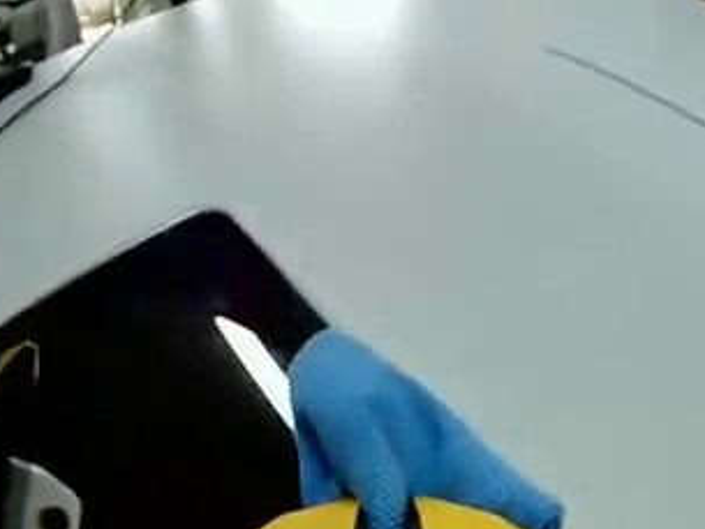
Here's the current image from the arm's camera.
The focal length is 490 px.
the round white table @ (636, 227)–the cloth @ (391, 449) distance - 17.3cm.
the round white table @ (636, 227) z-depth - 21.1cm.
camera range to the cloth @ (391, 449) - 11.8cm.
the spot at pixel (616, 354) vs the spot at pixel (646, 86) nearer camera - The spot at pixel (616, 354).
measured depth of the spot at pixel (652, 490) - 12.5cm.
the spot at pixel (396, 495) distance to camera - 10.6cm.
